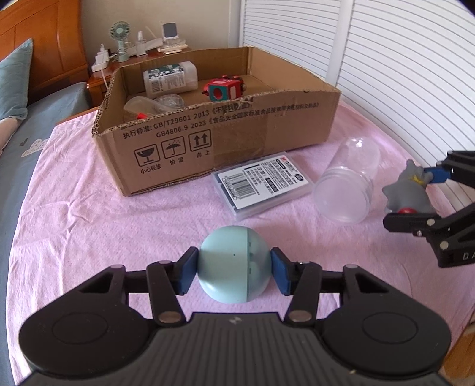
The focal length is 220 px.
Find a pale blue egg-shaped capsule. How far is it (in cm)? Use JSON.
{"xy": [231, 264], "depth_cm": 12.8}
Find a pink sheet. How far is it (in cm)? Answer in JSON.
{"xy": [88, 207], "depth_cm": 19.1}
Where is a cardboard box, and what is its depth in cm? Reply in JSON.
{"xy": [267, 130], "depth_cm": 21.0}
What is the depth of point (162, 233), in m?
0.178
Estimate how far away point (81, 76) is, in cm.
69.4
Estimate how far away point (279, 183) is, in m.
0.204
